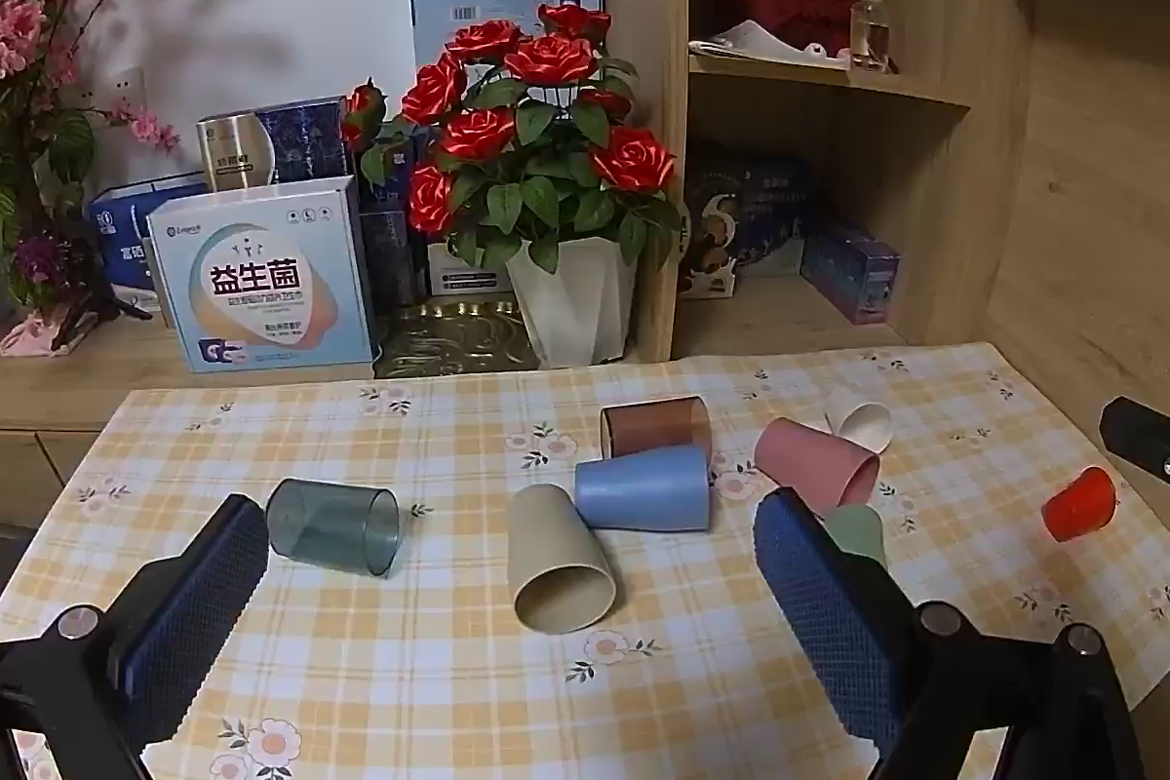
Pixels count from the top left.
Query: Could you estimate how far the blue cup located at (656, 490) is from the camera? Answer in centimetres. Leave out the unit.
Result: 44.4
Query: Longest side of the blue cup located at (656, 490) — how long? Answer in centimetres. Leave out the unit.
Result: 10.6
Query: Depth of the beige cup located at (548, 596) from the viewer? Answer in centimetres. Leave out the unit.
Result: 41.9
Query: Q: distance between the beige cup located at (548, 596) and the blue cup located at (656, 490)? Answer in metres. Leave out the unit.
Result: 0.116
